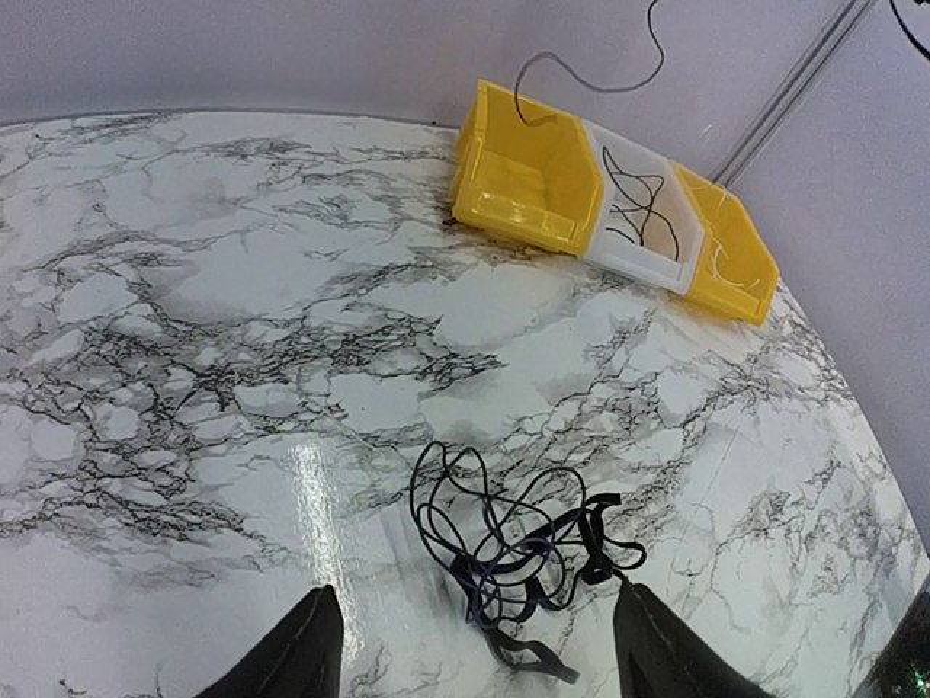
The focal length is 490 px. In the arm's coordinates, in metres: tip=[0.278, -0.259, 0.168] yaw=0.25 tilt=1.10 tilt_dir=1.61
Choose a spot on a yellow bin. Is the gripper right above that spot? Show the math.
Yellow bin: pixel (560, 185)
Going straight down, the gripper lands at: (360, 641)
Error right in the picture ≈ 0.147 m
Error up in the picture ≈ 0.405 m
Picture right, in the arm's axes = (cos(yaw), sin(yaw)) = (cos(0.25), sin(0.25)) = (0.969, 0.247)
Picture up, in the arm's axes = (-sin(yaw), cos(yaw)) = (-0.247, 0.969)
Move = error right × picture right + error up × picture up = 0.147 × (0.969, 0.247) + 0.405 × (-0.247, 0.969) = (0.042, 0.429) m
Goal = tip + move = (0.278, -0.259) + (0.042, 0.429) = (0.320, 0.170) m
Length of the move = √(0.042² + 0.429²) = 0.431 m
Lined up (within 0.02 m)? 0.431 ≥ 0.02, so no
